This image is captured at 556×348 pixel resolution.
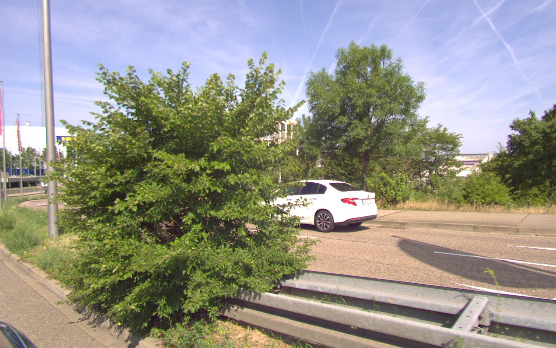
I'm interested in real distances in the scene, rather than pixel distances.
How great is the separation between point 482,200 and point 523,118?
26.9ft

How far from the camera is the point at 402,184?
44.6 ft

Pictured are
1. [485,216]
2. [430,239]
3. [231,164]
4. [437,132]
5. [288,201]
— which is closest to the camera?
[231,164]

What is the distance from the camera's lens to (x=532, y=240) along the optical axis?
23.8 ft

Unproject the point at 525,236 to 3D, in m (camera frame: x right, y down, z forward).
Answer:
(5.95, 1.47, 7.80)

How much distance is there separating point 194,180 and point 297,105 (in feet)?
4.75

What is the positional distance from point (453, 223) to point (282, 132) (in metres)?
7.54

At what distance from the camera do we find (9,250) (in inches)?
305

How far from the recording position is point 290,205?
4.02 metres

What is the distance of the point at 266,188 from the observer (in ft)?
12.8

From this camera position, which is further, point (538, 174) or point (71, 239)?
point (538, 174)

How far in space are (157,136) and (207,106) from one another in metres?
0.68

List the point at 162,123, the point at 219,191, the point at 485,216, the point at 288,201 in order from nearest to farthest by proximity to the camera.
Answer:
the point at 219,191
the point at 162,123
the point at 288,201
the point at 485,216

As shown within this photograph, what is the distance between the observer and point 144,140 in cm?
336

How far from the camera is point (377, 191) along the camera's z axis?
28.2 feet

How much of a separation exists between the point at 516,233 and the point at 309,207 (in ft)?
23.4

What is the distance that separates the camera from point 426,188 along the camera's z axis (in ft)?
48.3

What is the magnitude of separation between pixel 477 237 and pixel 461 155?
2156 cm

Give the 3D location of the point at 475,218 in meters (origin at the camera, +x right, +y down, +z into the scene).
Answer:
(6.06, 1.32, 10.00)

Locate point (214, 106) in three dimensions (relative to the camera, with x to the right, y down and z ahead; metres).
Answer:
(-0.63, -0.65, 3.37)

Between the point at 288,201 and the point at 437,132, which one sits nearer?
the point at 288,201

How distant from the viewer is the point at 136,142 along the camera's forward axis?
347 centimetres

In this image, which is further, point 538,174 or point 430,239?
point 538,174
